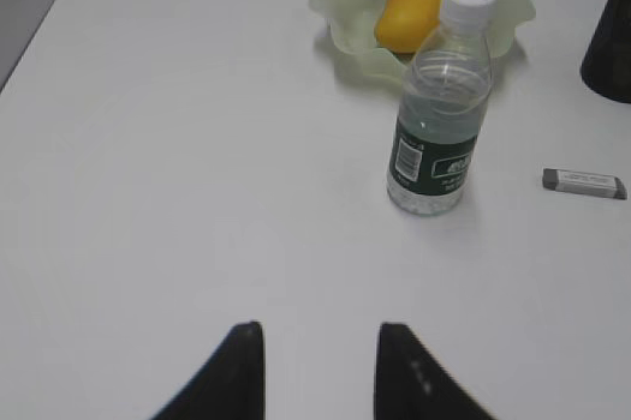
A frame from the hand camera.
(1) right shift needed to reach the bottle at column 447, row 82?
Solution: Yes
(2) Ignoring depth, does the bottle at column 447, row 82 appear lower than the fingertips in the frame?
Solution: No
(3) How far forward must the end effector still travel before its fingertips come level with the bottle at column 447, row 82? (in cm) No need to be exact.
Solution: 28
